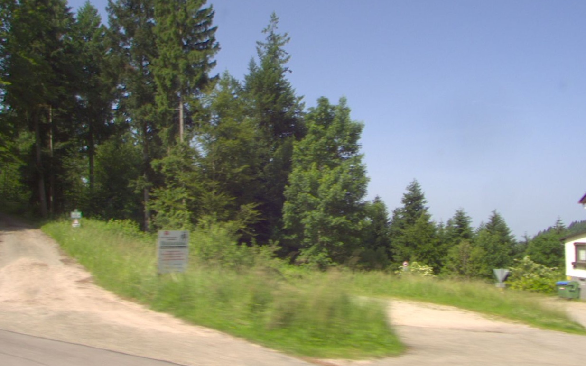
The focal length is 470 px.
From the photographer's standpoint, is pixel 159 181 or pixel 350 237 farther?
pixel 159 181

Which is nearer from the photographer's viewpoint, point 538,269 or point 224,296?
point 224,296

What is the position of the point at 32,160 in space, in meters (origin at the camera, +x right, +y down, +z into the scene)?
(-25.95, -2.20, 45.28)

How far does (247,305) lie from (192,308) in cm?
163

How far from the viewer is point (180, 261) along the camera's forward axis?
13.2 metres

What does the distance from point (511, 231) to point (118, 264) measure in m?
64.0

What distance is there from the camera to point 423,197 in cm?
6694

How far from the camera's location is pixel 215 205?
3231 centimetres

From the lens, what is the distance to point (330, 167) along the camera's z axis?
3549cm

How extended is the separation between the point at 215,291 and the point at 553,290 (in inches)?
1638

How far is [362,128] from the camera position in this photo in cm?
3590

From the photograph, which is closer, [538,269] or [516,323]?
[516,323]

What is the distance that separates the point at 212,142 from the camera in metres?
33.9

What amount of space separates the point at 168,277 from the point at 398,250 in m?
59.3

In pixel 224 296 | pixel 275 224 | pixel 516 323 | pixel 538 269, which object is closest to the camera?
pixel 224 296

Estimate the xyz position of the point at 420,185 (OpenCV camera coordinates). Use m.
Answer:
(18.11, 0.41, 67.72)

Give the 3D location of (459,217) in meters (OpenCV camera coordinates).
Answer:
(21.79, 4.49, 62.43)

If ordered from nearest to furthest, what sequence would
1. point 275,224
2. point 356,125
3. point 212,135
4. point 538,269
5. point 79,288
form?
1. point 79,288
2. point 212,135
3. point 356,125
4. point 275,224
5. point 538,269

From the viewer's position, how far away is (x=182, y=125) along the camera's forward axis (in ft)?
120

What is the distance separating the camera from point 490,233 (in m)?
68.1

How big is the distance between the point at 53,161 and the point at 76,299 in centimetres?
4161

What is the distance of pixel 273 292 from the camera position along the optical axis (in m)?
8.39

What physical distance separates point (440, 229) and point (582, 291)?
3094cm
